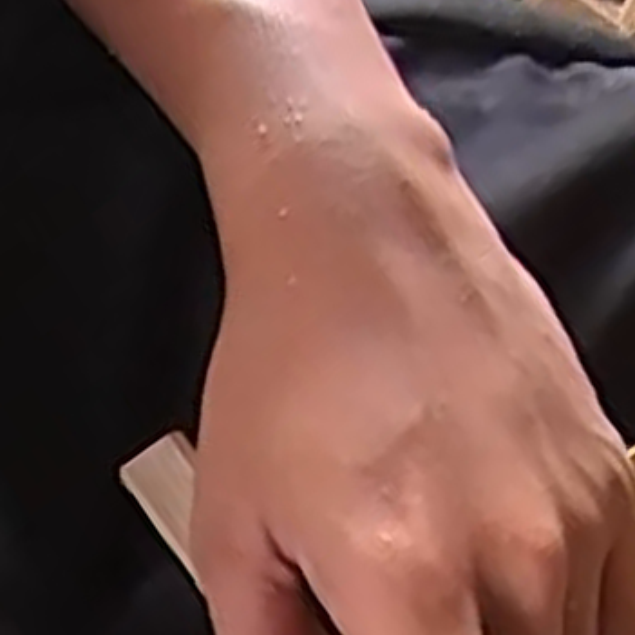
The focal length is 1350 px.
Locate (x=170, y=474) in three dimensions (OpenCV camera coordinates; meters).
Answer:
(-0.034, 0.036, 0.309)

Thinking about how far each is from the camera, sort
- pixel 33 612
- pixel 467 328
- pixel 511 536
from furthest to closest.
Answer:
pixel 33 612 → pixel 467 328 → pixel 511 536

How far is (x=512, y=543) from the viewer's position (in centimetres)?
25.2

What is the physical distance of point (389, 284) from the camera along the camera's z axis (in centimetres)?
27.7

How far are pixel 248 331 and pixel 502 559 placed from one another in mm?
74

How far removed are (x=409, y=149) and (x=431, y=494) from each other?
0.084 meters

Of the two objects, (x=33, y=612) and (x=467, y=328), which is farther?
(x=33, y=612)

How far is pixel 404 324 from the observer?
273mm

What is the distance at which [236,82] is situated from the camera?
0.302 m

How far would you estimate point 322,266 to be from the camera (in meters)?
0.279

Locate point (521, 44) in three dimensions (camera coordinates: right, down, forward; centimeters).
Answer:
(5.8, -7.8, 40.0)

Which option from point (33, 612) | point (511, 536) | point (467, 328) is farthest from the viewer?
point (33, 612)

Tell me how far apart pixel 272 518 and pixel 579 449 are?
0.065 m

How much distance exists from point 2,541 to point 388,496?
0.342ft

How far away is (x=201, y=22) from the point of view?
31.5 cm

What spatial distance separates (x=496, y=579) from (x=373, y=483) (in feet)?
0.095

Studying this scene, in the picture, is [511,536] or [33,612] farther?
[33,612]

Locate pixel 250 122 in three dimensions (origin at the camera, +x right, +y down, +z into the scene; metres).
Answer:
(-0.015, -0.042, 0.296)

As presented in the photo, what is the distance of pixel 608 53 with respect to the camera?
40.1 centimetres

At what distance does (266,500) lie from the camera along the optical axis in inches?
10.66

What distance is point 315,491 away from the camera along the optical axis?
0.259 m

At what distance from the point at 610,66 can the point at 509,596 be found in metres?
0.193
